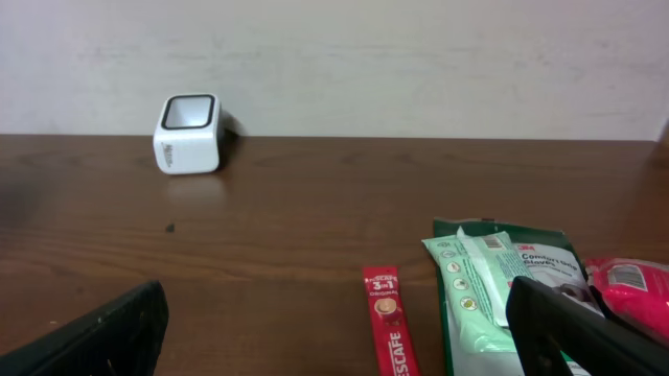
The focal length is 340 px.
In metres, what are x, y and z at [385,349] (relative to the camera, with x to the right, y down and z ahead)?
(0.041, 0.124, 0.256)

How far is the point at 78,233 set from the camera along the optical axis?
38.3 cm

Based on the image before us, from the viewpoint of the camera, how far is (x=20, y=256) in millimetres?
350

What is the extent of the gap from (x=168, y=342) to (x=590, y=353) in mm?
284

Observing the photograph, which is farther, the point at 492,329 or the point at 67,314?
the point at 67,314

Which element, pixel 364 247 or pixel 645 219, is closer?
pixel 364 247

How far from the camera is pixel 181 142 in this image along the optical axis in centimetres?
46.6

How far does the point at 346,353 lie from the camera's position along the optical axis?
0.258 metres

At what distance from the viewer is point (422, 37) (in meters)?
0.518

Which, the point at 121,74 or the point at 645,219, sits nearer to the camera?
the point at 645,219

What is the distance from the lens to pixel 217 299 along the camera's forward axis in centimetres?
30.3

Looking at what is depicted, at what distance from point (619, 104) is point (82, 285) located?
790 millimetres

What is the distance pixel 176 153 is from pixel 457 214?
15.08 inches

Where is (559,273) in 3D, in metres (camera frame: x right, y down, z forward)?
(0.207, 0.079, 0.306)

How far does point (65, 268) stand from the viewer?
33.5cm

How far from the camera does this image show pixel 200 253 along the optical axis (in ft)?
1.158

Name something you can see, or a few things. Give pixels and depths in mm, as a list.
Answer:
- red coffee stick [387, 320]: 275 mm
- white scanner [188, 133]: 468 mm
- pale green wipes pack [476, 282]: 281 mm

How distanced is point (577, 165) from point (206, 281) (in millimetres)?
545
